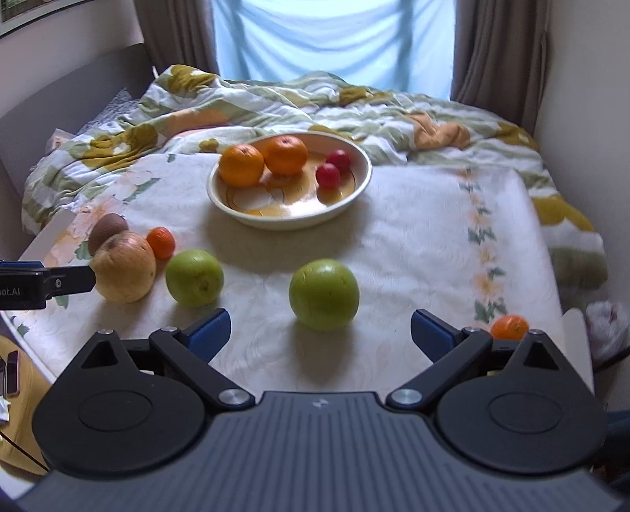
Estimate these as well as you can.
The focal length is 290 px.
- Which is at a greater distance from the camera, the spot at <319, 171> or the spot at <511, 417>? Reply in plain English.
- Looking at the spot at <319, 171> and the spot at <511, 417>, the one further back is the spot at <319, 171>.
- Between the spot at <540, 395> and the spot at <142, 141>, which is nearer the lens? Reply in plain English.
- Weighing the spot at <142, 141> against the spot at <540, 395> for camera distance, the nearer is the spot at <540, 395>.
- For this image, determine the depth of the spot at <167, 129>. Reply in plain English.
- Along the camera's viewing axis, the spot at <167, 129> is 89.7 cm out.
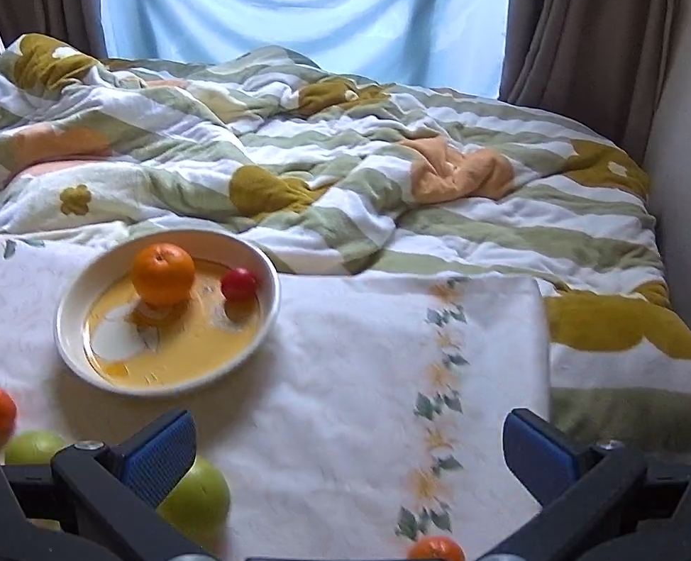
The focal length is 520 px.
- Which is at a greater distance from the camera, the spot at <50, 444> or the spot at <98, 122>? Reply in plain English.
- Looking at the spot at <50, 444> and the spot at <98, 122>, the one further back is the spot at <98, 122>.
- Between the spot at <348, 186> and the spot at <277, 442>, which is nearer the lens? Reply in plain English.
- Weighing the spot at <277, 442> against the spot at <348, 186> for camera distance, the nearer is the spot at <277, 442>.
- For this image, determine the depth of the spot at <475, 321>. Reply in plain English.
- Along the camera's viewing axis, the spot at <475, 321> is 45.3 cm out.
